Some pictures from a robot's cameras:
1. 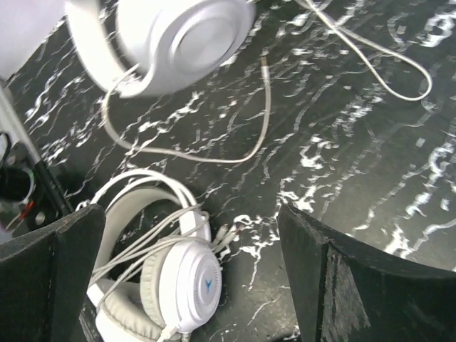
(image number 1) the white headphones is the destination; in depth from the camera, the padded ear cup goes closer
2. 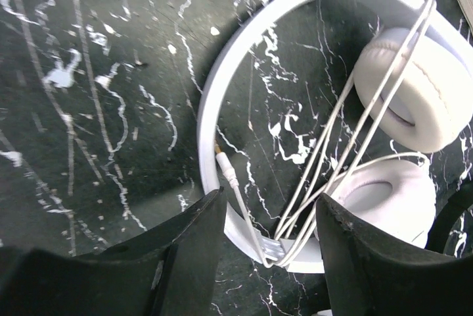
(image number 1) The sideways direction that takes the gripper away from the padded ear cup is right.
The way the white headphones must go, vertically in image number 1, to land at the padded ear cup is down.
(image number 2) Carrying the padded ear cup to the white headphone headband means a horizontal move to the left in the frame.
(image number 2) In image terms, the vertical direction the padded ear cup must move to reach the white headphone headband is up.
